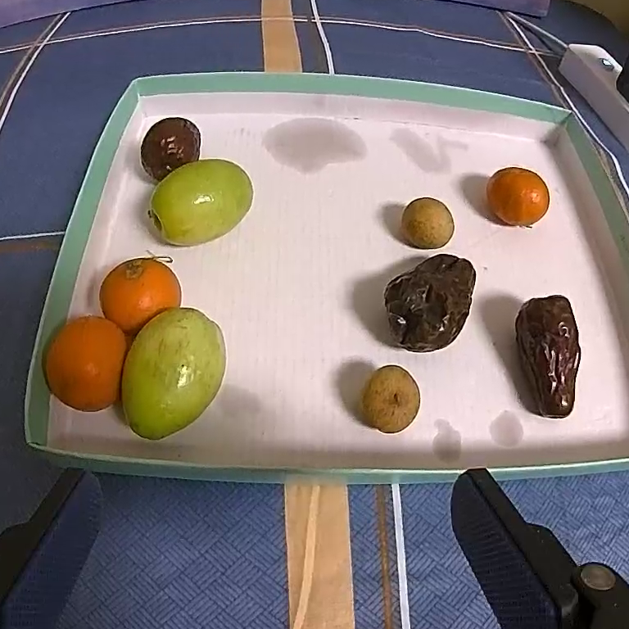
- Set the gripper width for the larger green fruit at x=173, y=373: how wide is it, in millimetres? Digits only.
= 50
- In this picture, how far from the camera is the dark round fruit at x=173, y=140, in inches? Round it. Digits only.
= 10
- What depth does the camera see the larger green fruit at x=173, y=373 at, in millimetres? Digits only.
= 179
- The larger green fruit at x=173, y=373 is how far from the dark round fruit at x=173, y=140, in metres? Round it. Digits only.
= 0.13
